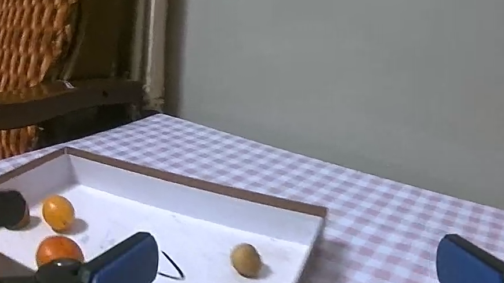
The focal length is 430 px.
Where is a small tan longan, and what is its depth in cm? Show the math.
Pixel: (246, 261)
Edges: (234, 247), (259, 272)
Apparent size = √((259 − 234)² + (272 − 247)²) = 35 px
Actual size ≈ 3.0 cm
Distance = focal length × actual size / apparent size = 430 × 3.0 / 35 = 36.9 cm
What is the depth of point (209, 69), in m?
0.813
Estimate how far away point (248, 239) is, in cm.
41.2
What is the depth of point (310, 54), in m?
0.693
